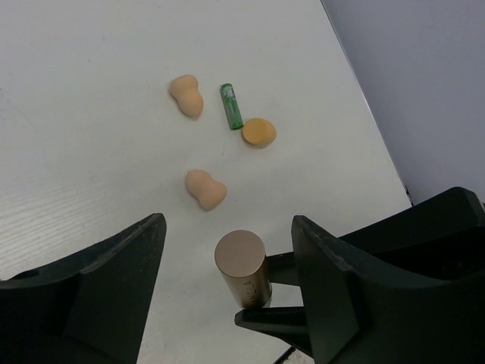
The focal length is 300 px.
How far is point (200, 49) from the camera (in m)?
0.443
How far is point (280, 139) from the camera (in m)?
0.484
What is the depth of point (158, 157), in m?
0.375
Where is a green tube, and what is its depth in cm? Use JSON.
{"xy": [228, 95], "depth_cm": 43.2}
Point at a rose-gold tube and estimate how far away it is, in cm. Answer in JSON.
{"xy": [239, 254], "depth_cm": 12.3}
